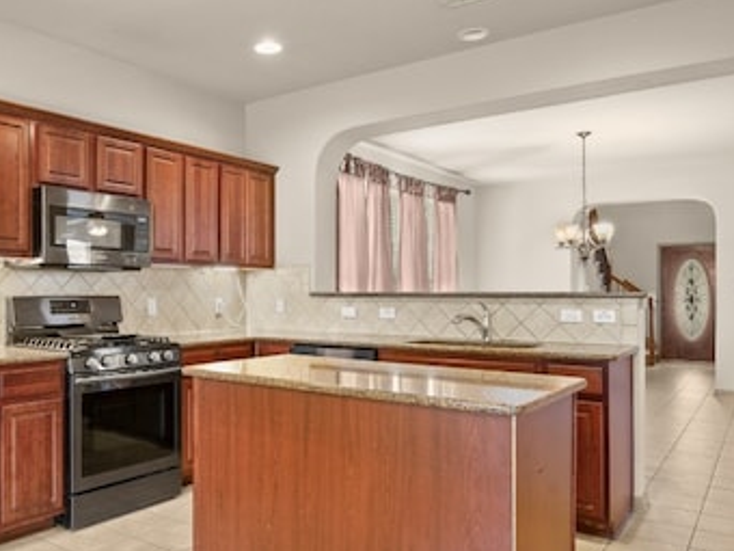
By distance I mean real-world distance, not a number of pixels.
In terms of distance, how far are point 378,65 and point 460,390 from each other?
323 centimetres

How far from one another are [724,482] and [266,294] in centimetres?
333

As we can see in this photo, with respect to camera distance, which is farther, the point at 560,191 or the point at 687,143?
the point at 560,191

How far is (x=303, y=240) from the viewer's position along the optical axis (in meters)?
5.39

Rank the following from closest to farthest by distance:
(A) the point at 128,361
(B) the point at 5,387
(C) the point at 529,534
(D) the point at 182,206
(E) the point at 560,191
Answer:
(C) the point at 529,534
(B) the point at 5,387
(A) the point at 128,361
(D) the point at 182,206
(E) the point at 560,191

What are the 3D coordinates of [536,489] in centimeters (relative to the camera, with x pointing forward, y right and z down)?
(219, 49, 64)

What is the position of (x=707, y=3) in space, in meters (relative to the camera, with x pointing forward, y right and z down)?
(4.01, 1.73, -1.43)

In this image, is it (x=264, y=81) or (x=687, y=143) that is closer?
(x=264, y=81)

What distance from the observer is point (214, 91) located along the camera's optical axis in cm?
529

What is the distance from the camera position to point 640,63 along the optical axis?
4149 mm

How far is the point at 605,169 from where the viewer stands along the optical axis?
9523 mm

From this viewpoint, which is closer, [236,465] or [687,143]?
[236,465]

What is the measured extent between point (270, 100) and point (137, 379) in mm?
2805

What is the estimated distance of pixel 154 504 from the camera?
383 centimetres

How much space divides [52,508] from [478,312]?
114 inches

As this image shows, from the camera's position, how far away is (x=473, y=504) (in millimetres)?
2059

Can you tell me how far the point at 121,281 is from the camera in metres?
4.38

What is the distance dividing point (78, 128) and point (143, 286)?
123 cm

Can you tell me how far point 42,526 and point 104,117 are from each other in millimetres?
2574

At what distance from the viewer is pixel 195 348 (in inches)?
165

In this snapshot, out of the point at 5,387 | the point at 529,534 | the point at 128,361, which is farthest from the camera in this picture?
the point at 128,361

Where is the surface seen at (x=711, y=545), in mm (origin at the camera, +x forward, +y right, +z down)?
(3720, 1637, 1321)

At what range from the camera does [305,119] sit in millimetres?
5396
